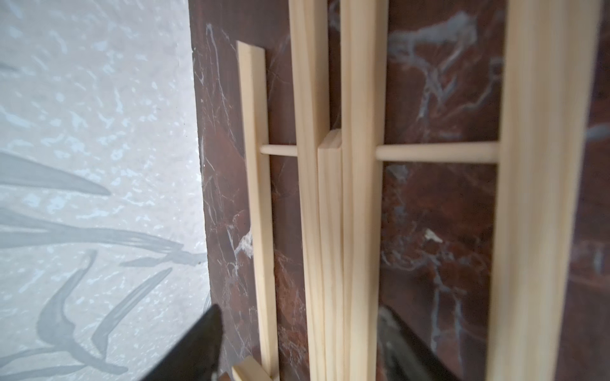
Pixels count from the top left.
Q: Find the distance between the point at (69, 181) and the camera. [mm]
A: 212 millimetres
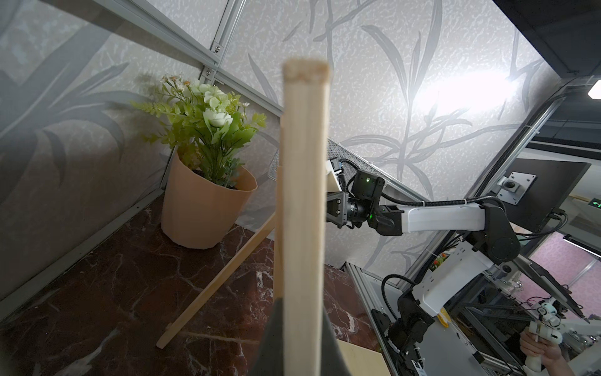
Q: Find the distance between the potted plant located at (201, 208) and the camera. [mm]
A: 451 millimetres
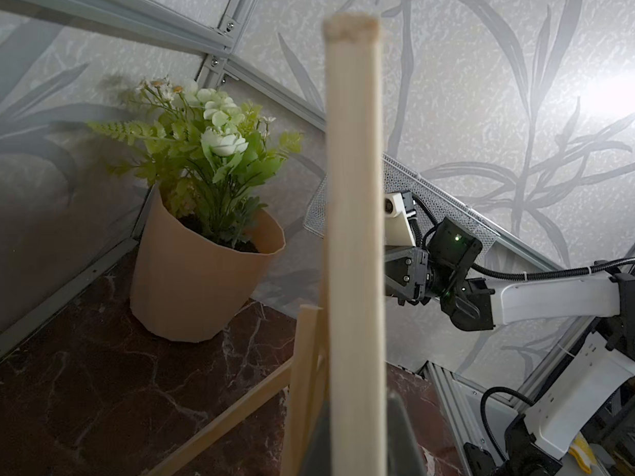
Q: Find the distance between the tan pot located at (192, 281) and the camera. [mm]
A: 501 millimetres
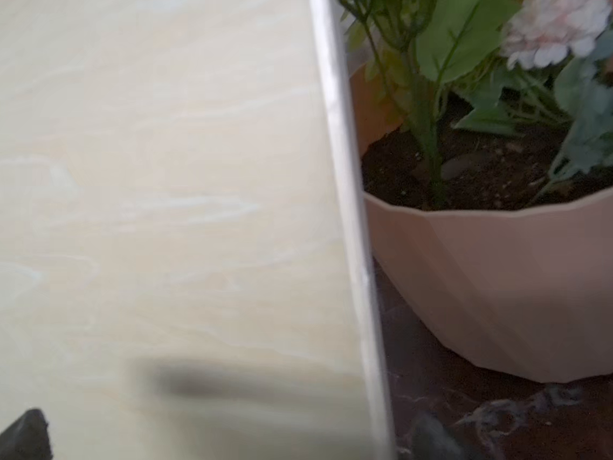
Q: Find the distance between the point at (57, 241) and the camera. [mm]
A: 109 millimetres
